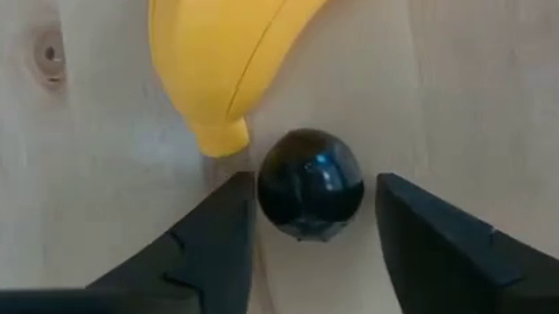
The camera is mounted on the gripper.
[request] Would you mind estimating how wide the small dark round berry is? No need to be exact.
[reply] ~23 mm
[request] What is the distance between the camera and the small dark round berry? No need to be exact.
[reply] ~94 mm
